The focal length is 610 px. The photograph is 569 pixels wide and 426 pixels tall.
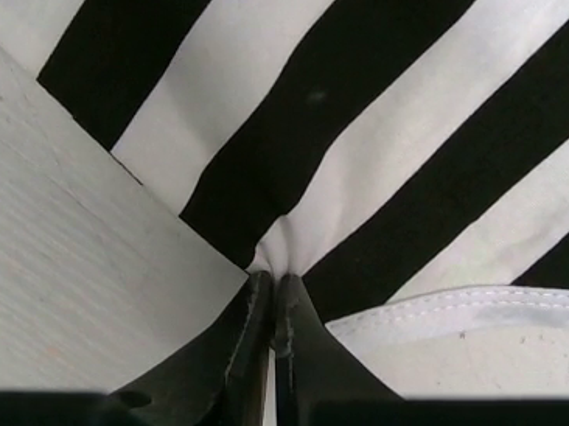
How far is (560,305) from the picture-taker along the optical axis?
0.15 metres

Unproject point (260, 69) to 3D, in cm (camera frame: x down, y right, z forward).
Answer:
(-3.0, -0.5, 12.8)

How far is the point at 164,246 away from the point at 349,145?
5.0 cm

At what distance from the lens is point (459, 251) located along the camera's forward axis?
146mm

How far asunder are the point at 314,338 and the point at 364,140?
0.169 ft

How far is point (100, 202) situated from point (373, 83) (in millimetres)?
67

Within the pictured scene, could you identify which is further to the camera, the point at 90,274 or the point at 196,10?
the point at 90,274

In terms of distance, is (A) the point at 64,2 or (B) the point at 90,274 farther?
(B) the point at 90,274

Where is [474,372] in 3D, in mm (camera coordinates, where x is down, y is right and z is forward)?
(43, 52, 162)

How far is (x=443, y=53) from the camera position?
4.98 inches

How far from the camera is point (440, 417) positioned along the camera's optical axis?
0.03m

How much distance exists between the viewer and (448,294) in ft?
0.49

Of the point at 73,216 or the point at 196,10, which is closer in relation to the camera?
the point at 196,10

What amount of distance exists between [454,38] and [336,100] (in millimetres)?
27

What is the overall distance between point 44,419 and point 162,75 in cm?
10.4

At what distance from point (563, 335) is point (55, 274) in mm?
130

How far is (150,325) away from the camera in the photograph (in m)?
0.16

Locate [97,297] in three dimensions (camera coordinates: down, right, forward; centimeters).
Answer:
(2.1, -4.6, 15.2)

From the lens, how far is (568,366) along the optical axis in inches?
6.34

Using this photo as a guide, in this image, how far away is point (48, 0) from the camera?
0.398 feet

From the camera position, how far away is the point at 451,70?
0.419 ft
